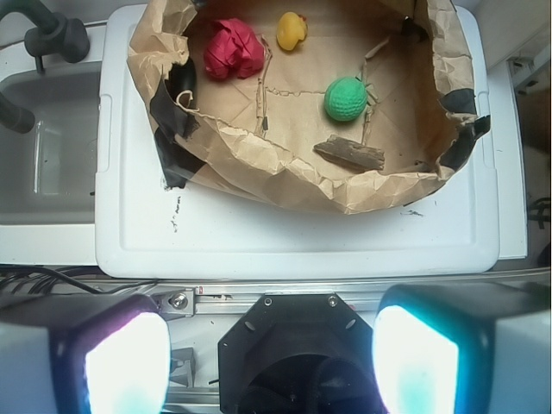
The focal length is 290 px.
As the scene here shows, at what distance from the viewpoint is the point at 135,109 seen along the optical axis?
29.3 cm

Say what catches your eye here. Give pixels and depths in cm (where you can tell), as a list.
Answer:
- wood chip (349,153): 27.2 cm
- white lid (293,233)
- green ball (346,98): 25.9 cm

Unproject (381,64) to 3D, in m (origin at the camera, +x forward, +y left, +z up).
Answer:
(0.286, -0.124, 0.152)

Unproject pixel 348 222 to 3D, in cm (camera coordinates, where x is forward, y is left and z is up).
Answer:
(28.2, -8.5, -1.2)

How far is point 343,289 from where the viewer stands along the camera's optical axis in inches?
10.98

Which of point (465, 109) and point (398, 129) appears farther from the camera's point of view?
point (398, 129)

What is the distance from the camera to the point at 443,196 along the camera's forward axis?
28.3cm

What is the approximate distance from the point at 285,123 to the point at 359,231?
131 millimetres

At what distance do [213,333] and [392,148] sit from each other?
257mm

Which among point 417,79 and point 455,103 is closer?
point 455,103

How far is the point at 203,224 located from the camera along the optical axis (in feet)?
0.937

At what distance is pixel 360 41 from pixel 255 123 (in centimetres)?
14.1

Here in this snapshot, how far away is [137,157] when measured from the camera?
29.0 cm

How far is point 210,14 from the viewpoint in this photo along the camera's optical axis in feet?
0.934

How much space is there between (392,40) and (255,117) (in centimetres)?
16.5

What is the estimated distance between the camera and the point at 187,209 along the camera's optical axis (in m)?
0.287

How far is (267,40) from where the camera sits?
0.293 m
